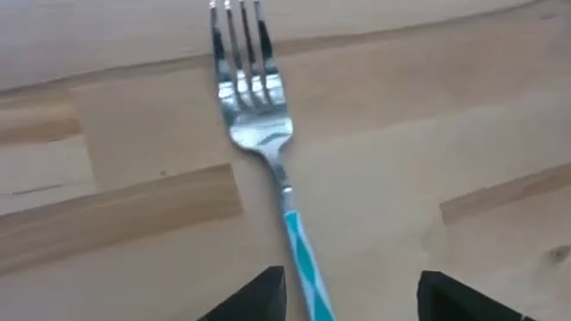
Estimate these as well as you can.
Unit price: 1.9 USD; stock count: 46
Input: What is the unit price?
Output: 1.9 USD
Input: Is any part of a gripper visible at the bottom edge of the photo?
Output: Yes, two black gripper tips show at the bottom edge.
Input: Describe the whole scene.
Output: A single fork lies on a surface made of light wood pieces with some darker strips. Its tines point toward the top of the photo, and its handle runs down toward the bottom edge. Two black gripper tips are visible at the bottom, one on each side of the handle.
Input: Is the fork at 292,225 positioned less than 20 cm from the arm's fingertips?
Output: Yes
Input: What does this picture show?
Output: A metal fork with a turquoise and white handle lies on a light wooden surface.
